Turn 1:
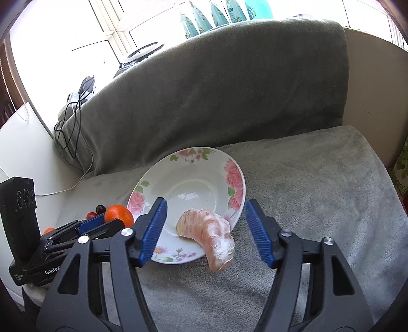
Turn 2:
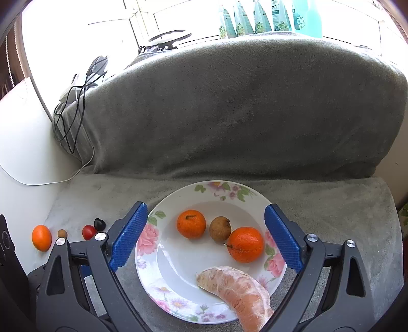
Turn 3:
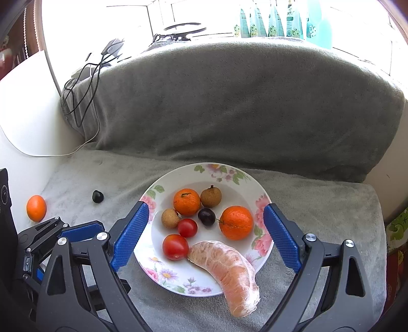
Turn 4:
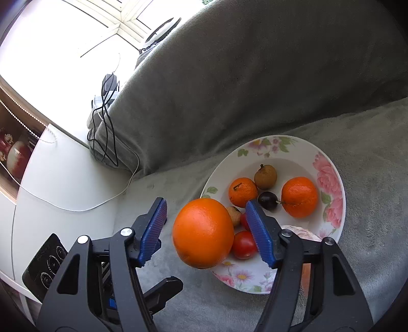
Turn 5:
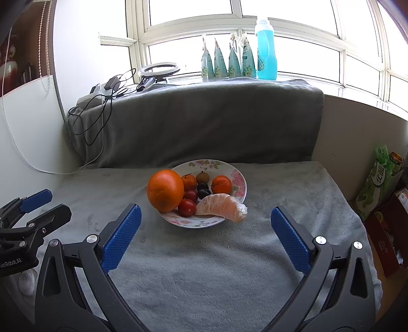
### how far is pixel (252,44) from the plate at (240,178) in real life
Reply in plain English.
About 620 mm apart.

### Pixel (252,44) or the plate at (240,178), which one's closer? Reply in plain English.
Closer: the plate at (240,178)

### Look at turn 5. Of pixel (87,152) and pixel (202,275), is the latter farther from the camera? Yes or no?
no

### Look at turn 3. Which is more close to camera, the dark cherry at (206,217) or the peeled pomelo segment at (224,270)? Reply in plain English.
The peeled pomelo segment, by the look of it.

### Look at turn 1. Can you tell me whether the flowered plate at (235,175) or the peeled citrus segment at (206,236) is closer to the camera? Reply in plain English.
That would be the peeled citrus segment.

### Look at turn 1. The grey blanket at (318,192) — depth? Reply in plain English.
The camera is 157 mm from the grey blanket at (318,192).

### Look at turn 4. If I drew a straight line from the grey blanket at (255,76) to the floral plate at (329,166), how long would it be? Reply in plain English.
That's roughly 132 mm.

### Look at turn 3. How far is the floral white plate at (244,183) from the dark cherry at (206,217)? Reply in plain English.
Estimated: 67 mm.

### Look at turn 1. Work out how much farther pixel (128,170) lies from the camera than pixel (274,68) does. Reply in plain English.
Pixel (128,170) sits 190 mm further back.

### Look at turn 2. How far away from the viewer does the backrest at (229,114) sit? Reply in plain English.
It's roughly 191 mm from the lens.

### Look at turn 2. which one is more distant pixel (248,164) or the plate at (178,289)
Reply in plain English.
Pixel (248,164), it's more distant.

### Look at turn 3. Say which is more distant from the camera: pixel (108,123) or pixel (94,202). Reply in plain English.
The farther one is pixel (108,123).

